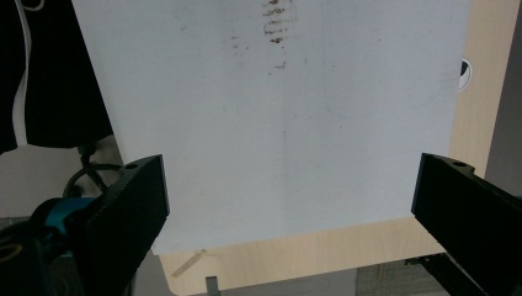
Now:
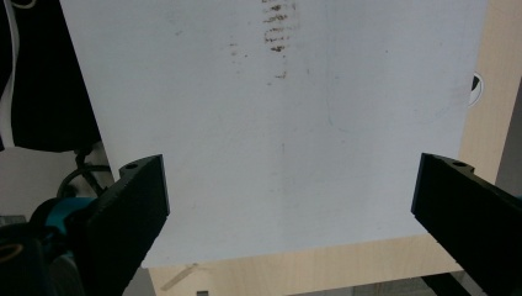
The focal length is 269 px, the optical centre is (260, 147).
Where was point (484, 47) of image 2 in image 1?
[471, 33]
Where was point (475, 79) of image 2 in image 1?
[464, 64]
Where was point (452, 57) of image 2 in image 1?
[441, 43]
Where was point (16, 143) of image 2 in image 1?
[29, 141]
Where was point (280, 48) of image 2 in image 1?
[278, 40]
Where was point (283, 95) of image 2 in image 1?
[283, 84]
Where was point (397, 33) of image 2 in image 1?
[388, 23]
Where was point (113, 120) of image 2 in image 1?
[124, 113]
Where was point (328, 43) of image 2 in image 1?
[323, 34]
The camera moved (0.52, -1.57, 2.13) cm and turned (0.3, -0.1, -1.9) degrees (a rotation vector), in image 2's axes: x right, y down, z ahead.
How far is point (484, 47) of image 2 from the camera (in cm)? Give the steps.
Same point in image 1: (471, 33)
Lens distortion: small
Corrected for the turn = (471, 33) rotated by (-0.3, 0.1, 1.9) degrees = (475, 42)
Shift in x = 475 − 484 = -9 px, too small to triangulate
Depth ≈ 37.5 cm
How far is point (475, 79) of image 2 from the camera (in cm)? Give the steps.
Same point in image 1: (464, 64)
Lens distortion: small
Corrected for the turn = (464, 64) rotated by (-0.3, 0.1, 1.9) degrees = (467, 72)
Shift in x = 467 − 475 = -8 px, too small to triangulate
Depth ≈ 38.9 cm
